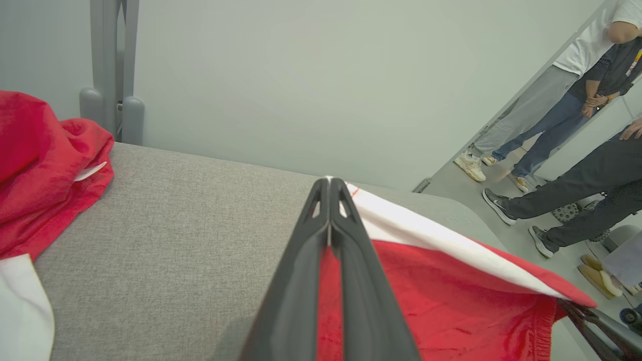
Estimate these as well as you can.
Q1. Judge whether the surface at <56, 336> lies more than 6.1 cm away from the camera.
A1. yes

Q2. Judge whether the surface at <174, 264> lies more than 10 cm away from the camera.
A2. yes

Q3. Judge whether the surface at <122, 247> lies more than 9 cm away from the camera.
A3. yes

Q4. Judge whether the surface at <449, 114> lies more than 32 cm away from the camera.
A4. yes

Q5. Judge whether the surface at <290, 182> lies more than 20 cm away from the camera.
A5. yes

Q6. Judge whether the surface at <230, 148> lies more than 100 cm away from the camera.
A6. no

